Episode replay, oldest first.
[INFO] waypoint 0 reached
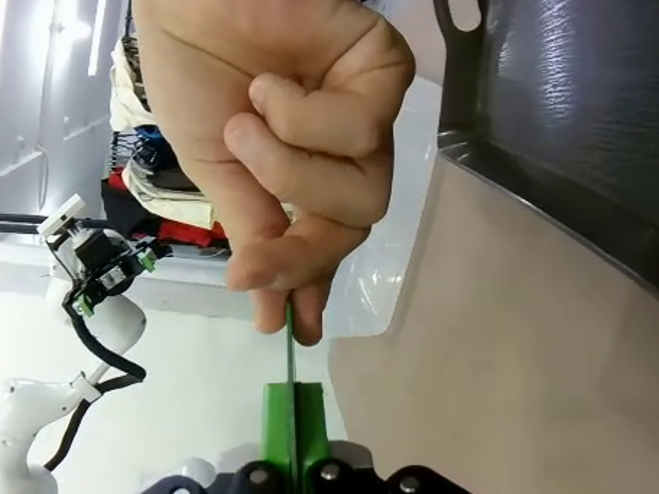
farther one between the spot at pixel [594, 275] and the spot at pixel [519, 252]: the spot at pixel [519, 252]
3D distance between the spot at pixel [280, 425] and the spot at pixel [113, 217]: 198 centimetres
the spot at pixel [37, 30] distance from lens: 317 centimetres
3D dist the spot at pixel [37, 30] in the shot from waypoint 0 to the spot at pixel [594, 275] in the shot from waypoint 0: 401 centimetres
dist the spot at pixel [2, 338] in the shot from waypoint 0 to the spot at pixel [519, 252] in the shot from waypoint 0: 196 centimetres
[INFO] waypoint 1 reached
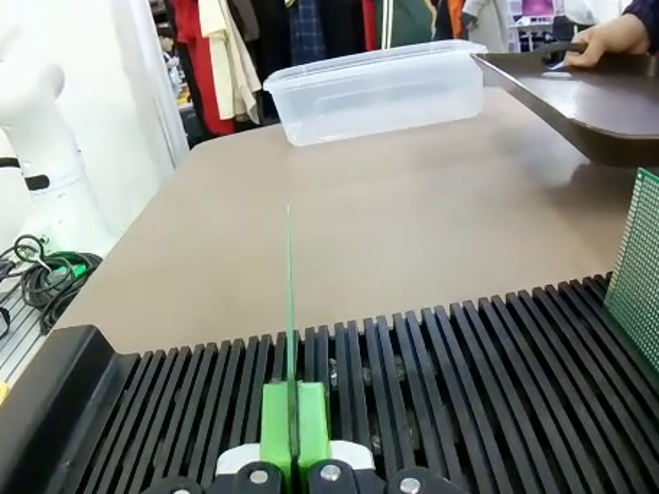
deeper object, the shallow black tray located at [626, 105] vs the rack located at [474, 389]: the shallow black tray
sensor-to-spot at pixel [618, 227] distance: 36 centimetres
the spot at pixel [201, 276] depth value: 41 centimetres
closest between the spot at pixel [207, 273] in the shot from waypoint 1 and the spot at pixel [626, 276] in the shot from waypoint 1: the spot at pixel [626, 276] in the shot from waypoint 1
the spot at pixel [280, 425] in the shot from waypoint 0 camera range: 13 centimetres
